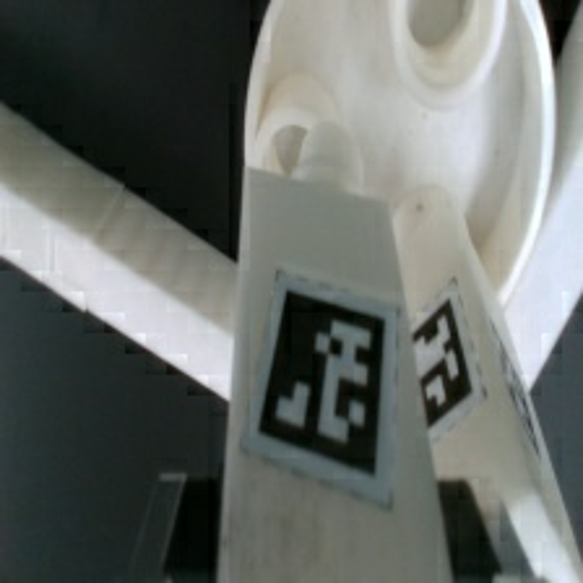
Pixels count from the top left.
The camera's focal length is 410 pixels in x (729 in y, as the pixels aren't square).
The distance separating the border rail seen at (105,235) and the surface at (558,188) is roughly 7 inches.
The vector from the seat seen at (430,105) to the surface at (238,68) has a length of 3 inches.
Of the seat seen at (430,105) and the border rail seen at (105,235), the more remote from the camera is the border rail.
